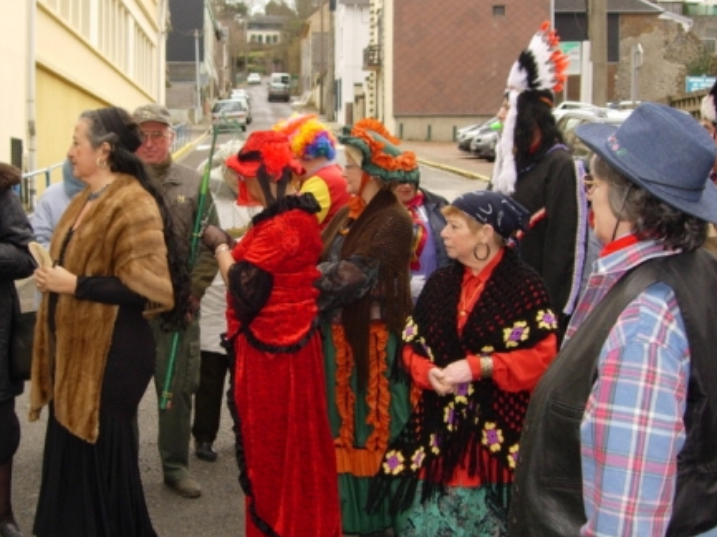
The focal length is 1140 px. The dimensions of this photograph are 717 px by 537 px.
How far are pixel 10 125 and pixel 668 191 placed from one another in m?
15.5

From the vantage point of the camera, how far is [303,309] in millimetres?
5051

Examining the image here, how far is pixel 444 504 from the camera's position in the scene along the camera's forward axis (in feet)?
14.0

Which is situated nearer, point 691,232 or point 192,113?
point 691,232

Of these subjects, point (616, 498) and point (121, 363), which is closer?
point (616, 498)

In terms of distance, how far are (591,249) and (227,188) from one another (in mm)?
1923

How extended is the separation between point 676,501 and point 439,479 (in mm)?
1771

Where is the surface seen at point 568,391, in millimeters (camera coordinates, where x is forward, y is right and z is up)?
(2655, 483, -284)

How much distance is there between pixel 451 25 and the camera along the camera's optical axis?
55.0 meters

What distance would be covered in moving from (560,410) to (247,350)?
102 inches

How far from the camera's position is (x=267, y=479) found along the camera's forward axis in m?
5.04

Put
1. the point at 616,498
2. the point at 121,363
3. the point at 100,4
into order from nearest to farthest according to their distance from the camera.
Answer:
1. the point at 616,498
2. the point at 121,363
3. the point at 100,4

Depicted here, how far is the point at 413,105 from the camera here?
53708 mm

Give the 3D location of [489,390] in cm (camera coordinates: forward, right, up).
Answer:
(424, 48, -45)

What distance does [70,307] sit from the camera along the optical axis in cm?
463

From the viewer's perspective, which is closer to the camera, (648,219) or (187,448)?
(648,219)

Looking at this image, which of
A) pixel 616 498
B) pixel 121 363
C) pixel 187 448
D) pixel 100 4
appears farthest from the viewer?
pixel 100 4

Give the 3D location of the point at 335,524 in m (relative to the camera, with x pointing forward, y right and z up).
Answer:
(5.12, -0.10, -1.15)

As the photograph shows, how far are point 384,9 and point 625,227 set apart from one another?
5453 centimetres

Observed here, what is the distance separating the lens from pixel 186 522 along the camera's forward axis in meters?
5.91

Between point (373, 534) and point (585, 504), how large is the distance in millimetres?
3265

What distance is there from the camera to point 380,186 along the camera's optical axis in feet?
17.8

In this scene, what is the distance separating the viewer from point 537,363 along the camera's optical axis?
409cm
